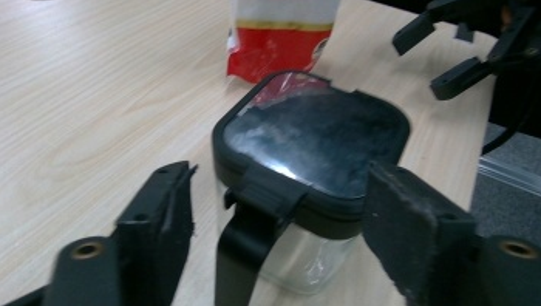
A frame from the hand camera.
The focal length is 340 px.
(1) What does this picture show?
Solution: A clear container with a black lid stands on a light wood-grain table between dark gripper fingers, with a red and white package behind it and another dark gripper-like device at the upper right.
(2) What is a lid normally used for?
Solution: A lid is used to close a container and protect what is inside.
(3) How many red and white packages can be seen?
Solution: Just one.
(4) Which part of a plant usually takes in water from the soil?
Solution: The roots usually take in water from the soil.
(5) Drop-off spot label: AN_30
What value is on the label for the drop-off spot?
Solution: The label's value is AN_30.
(6) Determine whether the container located at (309, 176) is positioned at a distance of less than 80 mm from the camera. Yes or no?
Solution: No.
